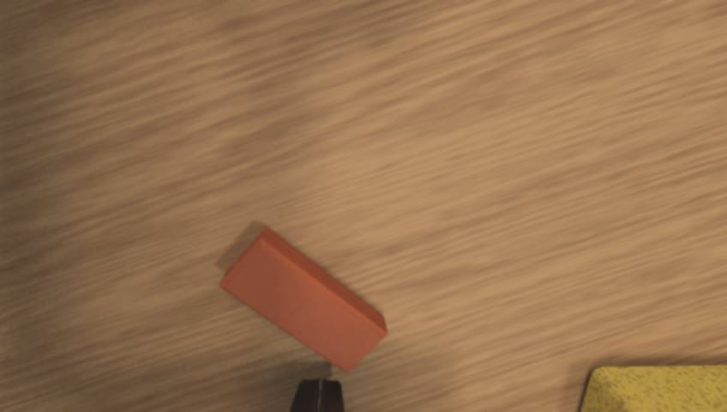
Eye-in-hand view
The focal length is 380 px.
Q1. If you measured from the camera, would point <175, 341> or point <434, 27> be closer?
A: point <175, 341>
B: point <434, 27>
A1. B

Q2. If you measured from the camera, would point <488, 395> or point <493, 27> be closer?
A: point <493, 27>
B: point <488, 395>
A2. A

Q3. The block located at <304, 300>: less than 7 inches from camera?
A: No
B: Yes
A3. B

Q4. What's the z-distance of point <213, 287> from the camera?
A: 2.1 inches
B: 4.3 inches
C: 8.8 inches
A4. B

